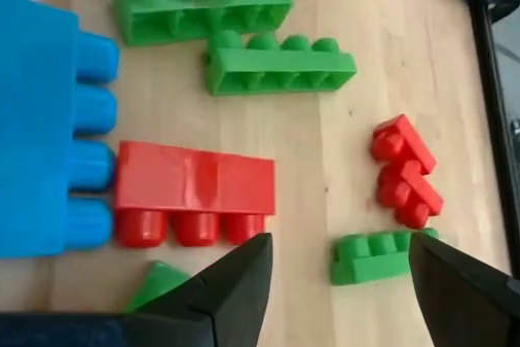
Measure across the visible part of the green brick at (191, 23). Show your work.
Physical size ≈ 12.3 cm
Edges: (119, 23), (281, 23)
Apparent size = 281 − 119 = 162 px
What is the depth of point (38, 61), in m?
0.163
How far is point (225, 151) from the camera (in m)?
0.243
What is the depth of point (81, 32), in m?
0.178
